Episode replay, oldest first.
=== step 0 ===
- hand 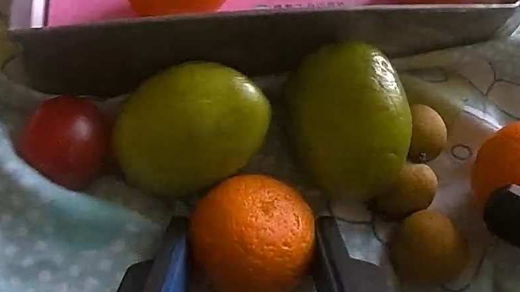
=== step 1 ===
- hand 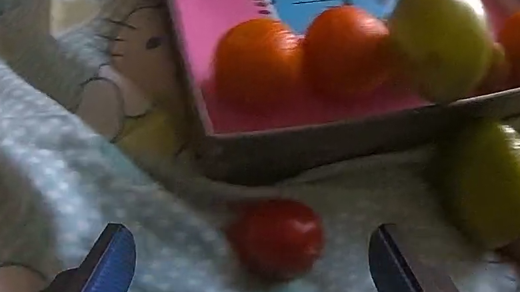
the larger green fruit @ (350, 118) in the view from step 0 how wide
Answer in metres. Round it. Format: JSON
{"value_m": 0.04}

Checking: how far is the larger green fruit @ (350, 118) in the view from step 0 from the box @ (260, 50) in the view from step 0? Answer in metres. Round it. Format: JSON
{"value_m": 0.04}

